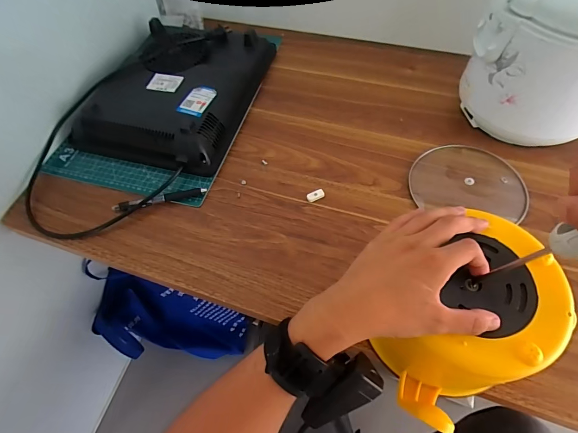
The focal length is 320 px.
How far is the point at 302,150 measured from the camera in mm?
537

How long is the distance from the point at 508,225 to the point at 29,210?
25.33 inches

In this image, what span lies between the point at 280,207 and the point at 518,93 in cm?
36.4

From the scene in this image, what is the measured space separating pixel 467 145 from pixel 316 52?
1.206ft

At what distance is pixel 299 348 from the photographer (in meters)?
0.24

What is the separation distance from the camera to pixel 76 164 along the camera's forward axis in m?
0.55

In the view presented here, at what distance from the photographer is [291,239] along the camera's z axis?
45.1 centimetres

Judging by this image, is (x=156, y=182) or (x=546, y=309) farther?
(x=156, y=182)

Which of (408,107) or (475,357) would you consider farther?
(408,107)

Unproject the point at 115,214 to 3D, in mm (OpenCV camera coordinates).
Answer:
(-261, -3, 488)

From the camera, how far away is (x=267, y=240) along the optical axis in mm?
453

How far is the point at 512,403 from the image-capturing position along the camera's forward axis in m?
0.34

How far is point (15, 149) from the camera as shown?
0.59 metres

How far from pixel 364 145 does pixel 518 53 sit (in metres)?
0.23

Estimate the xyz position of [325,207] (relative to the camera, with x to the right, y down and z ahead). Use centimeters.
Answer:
(5.4, -1.4, 47.8)

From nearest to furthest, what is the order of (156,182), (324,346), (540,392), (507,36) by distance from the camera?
(324,346) < (540,392) < (507,36) < (156,182)

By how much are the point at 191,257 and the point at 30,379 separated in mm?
644

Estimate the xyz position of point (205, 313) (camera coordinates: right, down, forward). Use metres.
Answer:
(-0.247, 0.288, 0.966)

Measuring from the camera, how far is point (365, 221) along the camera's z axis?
0.46 metres

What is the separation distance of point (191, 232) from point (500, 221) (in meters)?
0.38

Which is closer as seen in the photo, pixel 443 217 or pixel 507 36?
pixel 443 217

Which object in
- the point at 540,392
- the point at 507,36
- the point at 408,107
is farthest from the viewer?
the point at 408,107

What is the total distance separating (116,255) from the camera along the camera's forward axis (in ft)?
1.50
